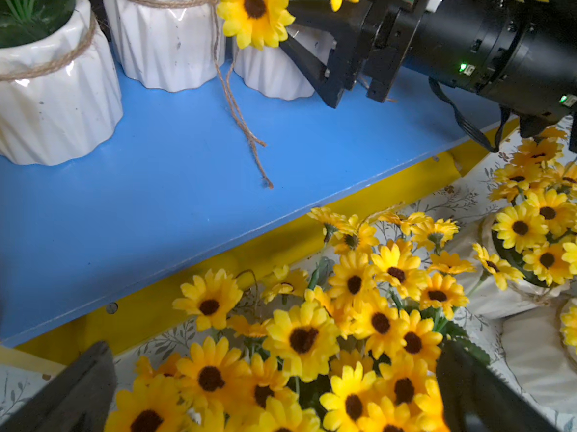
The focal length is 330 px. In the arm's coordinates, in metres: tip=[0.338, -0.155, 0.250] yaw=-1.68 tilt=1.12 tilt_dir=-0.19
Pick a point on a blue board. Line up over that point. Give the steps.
Blue board: pixel (105, 222)
Spot straight below the gripper: (243, 391)
Gap right in the picture ~ -0.089 m
Gap up in the picture ~ 0.082 m
Picture right, in the arm's axes = (cos(yaw), sin(yaw)) = (cos(-1.68), sin(-1.68)) = (-0.109, -0.994)
Picture up, in the arm's axes = (-sin(yaw), cos(yaw)) = (0.994, -0.109)
Move = gap right * picture right + gap up * picture up = -0.089 * (-0.109, -0.994) + 0.082 * (0.994, -0.109) = (0.091, 0.080) m
New position = tip + move = (0.338, -0.155) + (0.091, 0.080) = (0.429, -0.075) m
Length of the move = sqrt(0.091**2 + 0.080**2) = 0.121 m
Lined up before the move (within 0.02 m)? 0.121 >= 0.02, so no
